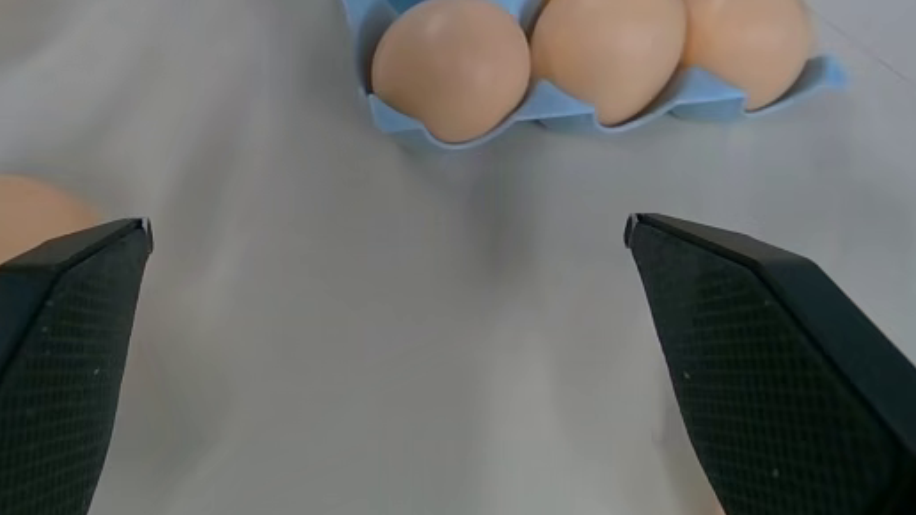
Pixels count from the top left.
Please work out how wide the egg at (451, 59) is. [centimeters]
4 centimeters
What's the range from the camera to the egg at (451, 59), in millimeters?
190 millimeters
